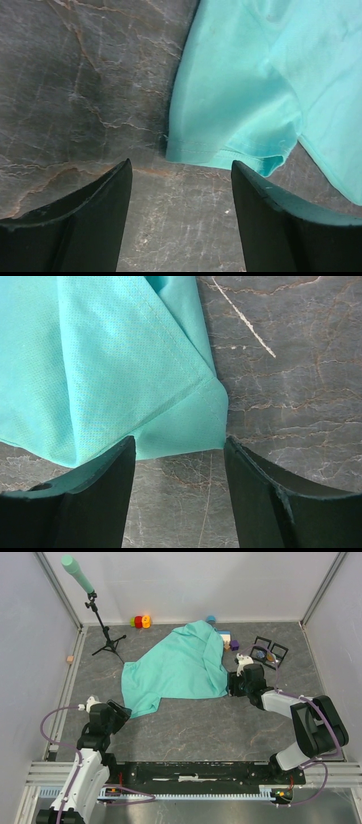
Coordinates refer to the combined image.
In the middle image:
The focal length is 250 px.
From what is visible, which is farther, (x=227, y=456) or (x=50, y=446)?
(x=50, y=446)

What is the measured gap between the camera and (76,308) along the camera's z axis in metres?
0.149

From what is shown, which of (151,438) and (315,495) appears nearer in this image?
(315,495)

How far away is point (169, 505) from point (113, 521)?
80 millimetres

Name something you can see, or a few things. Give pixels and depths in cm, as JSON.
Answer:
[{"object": "table", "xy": [328, 378], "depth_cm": 15.6}, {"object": "T-shirt", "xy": [74, 361], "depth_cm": 15.1}]

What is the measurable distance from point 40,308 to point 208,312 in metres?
0.114

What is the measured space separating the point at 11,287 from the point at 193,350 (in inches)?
5.24

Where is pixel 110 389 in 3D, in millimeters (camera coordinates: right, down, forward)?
(-44, -14, 152)

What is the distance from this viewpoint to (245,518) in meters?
0.100

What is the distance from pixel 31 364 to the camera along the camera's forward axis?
0.544 ft

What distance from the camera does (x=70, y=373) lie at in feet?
0.497

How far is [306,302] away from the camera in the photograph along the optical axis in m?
0.156

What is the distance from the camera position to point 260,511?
81 millimetres

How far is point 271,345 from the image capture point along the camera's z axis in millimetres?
160

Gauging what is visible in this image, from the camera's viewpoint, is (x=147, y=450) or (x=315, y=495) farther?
(x=147, y=450)

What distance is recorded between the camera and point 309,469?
0.525 ft

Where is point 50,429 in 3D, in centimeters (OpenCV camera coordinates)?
(-8.7, 1.1, 16.4)

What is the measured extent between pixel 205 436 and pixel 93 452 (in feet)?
0.234
